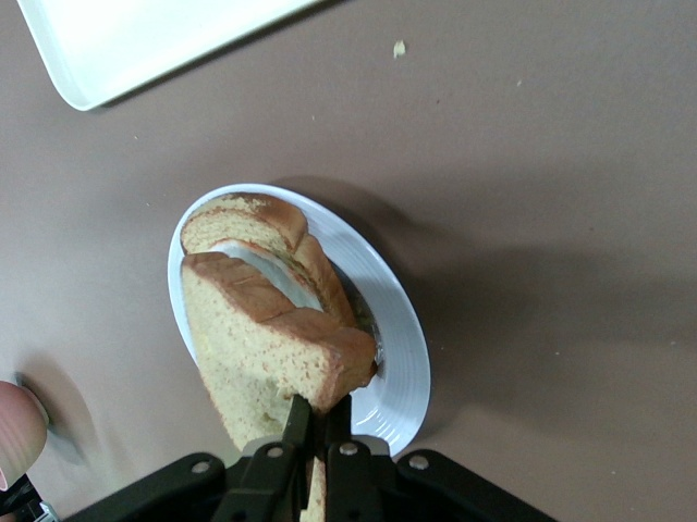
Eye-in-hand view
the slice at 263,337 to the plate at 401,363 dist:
10.8 centimetres
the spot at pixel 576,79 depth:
17.7 centimetres
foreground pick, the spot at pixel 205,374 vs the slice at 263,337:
the slice at 263,337
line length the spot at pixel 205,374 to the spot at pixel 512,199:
16.8 centimetres
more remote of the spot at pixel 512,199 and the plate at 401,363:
the plate at 401,363
